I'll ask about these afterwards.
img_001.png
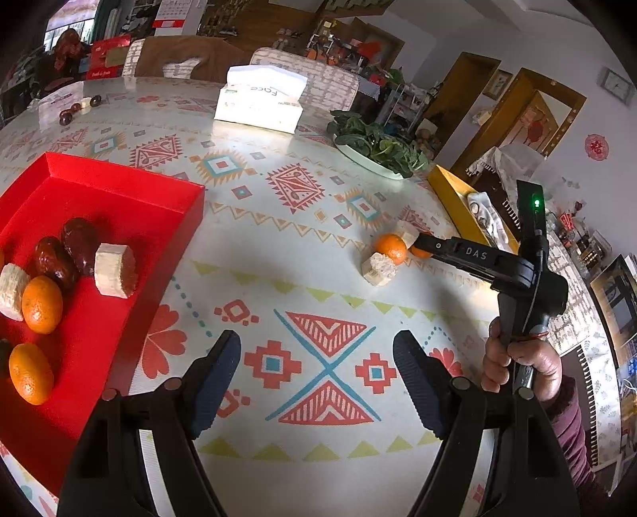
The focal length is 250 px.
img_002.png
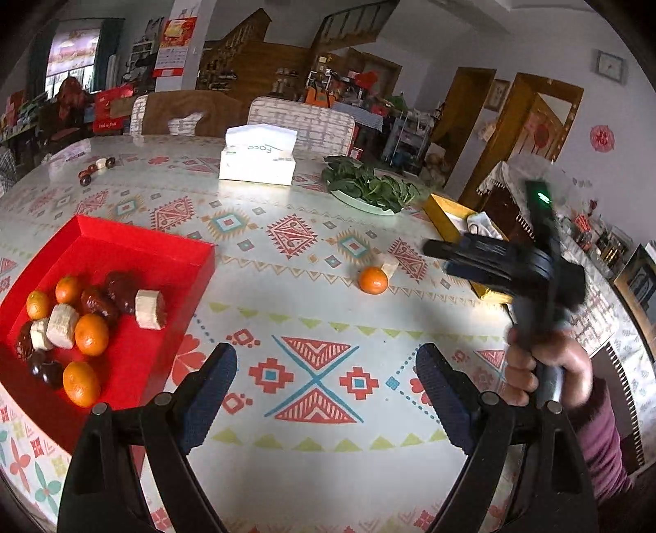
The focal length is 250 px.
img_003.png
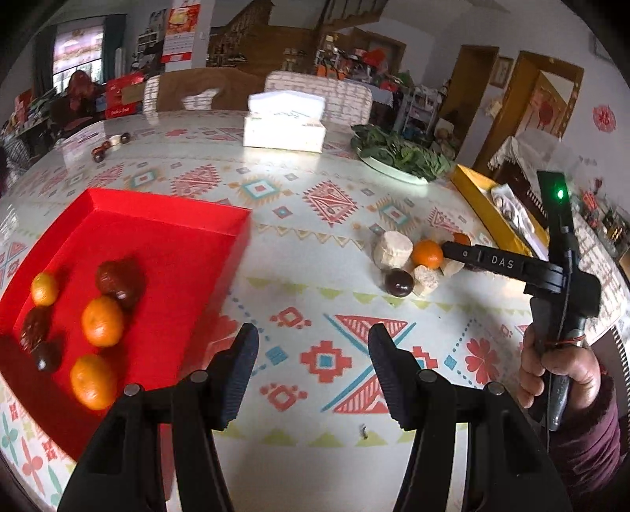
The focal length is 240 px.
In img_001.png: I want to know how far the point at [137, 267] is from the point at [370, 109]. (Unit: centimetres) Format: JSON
{"answer_cm": 404.7}
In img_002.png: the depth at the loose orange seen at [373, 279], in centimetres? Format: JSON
{"answer_cm": 28.4}
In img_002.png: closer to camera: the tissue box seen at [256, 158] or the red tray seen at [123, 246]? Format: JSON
{"answer": "red tray"}
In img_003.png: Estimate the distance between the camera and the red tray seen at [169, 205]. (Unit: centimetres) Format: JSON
{"answer_cm": 20.1}
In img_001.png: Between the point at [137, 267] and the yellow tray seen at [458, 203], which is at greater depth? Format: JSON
{"answer": "yellow tray seen at [458, 203]"}
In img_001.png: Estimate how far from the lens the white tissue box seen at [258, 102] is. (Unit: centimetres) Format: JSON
{"answer_cm": 30.5}
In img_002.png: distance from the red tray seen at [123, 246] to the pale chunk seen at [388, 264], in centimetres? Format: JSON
{"answer_cm": 33.2}
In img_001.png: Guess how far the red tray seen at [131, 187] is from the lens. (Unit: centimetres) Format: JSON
{"answer_cm": 16.0}
